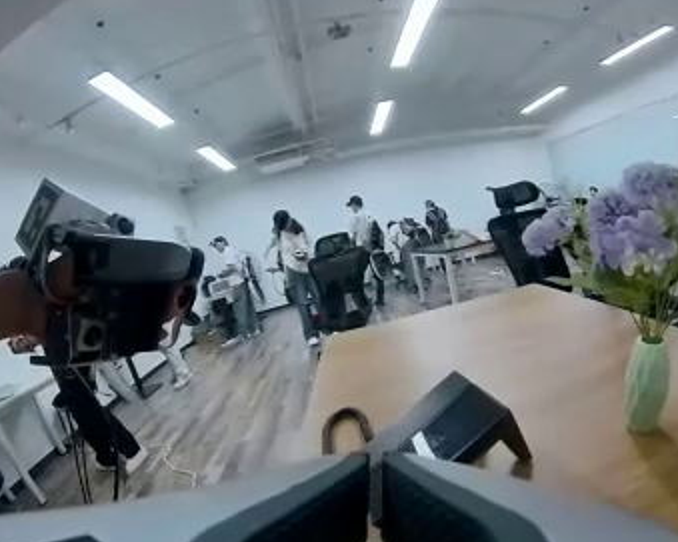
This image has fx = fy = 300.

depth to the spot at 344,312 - 2.53 metres
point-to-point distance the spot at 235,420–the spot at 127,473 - 0.89 metres
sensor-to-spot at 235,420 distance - 2.11 metres
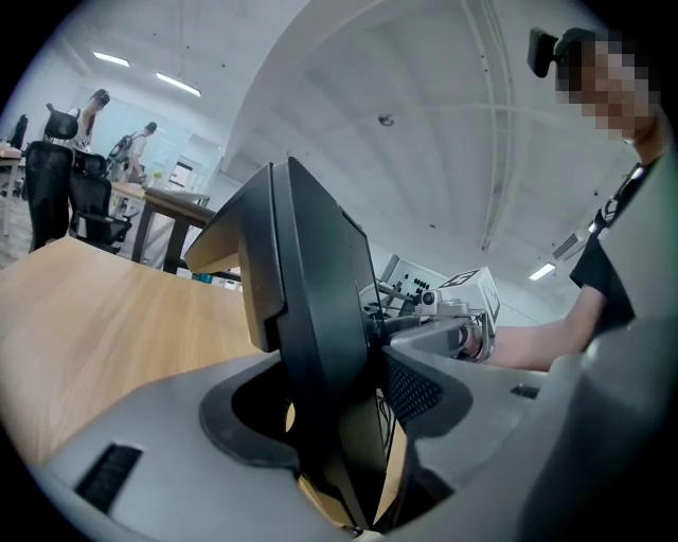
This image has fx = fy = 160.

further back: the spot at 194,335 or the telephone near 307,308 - The spot at 194,335
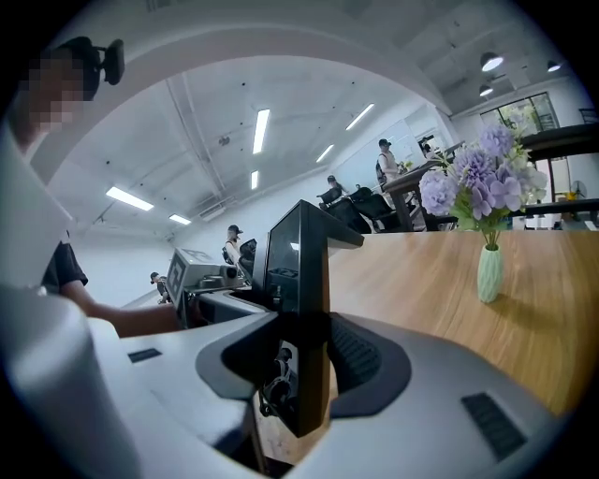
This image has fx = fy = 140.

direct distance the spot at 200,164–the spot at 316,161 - 4.31 metres
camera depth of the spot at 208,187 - 3.72 metres
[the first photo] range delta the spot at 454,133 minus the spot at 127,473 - 3.68 metres
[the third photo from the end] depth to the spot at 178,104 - 3.55 metres
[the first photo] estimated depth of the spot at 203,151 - 4.03 metres
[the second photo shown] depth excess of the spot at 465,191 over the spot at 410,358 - 2.68 metres
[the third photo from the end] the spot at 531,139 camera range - 5.24 metres
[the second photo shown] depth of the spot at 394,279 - 7.12 metres
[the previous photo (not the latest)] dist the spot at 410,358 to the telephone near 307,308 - 0.07 metres
